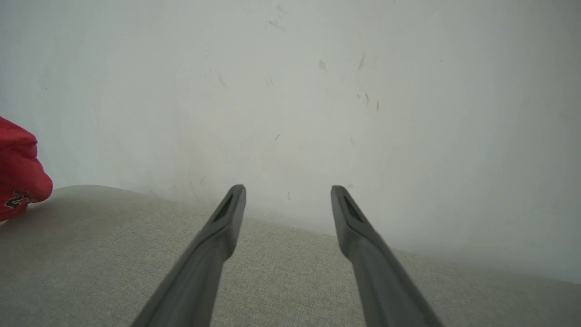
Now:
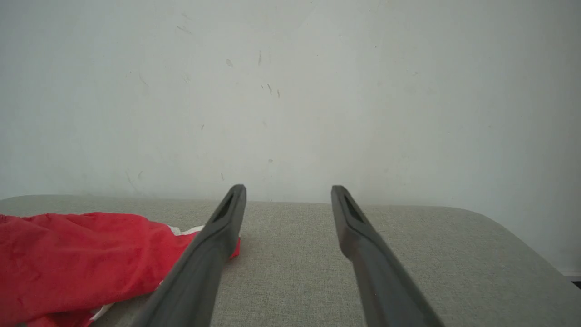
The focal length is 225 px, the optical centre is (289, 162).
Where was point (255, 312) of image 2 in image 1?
out of view
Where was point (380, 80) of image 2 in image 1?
[526, 101]
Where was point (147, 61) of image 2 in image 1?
[229, 59]
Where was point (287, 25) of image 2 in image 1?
[404, 22]
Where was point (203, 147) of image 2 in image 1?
[272, 160]
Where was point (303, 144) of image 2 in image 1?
[397, 173]
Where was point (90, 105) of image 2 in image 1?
[165, 101]
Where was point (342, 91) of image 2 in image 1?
[467, 110]
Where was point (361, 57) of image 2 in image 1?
[503, 69]
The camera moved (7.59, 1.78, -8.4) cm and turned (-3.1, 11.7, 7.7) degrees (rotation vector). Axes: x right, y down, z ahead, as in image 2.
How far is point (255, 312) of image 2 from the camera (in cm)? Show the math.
Same point in image 1: out of view, so can't triangulate
Depth ≈ 22.2 cm
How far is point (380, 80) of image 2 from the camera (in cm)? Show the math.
Same point in image 1: (526, 101)
Lens distortion: too large to triangulate
Depth ≈ 44.6 cm
